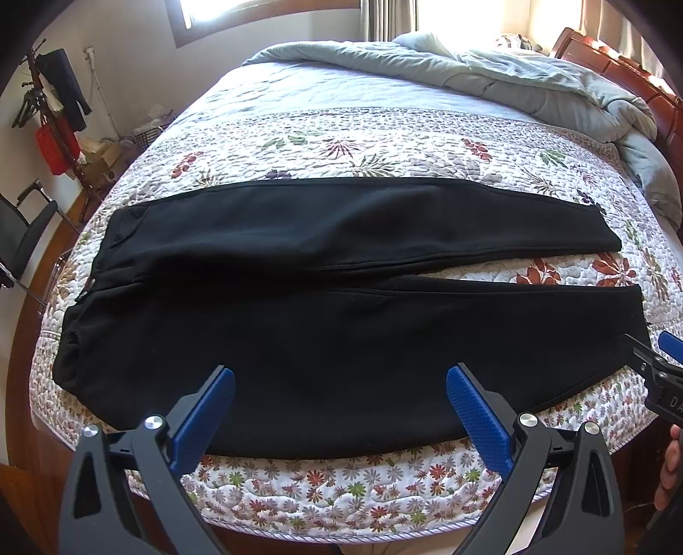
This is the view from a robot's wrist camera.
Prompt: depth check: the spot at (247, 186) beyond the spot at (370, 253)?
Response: yes

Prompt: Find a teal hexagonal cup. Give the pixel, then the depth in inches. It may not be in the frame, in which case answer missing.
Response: missing

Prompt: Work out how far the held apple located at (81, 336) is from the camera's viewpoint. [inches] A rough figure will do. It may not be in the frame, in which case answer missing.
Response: missing

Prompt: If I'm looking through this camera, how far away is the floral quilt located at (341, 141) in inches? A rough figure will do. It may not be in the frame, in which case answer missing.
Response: 17 in

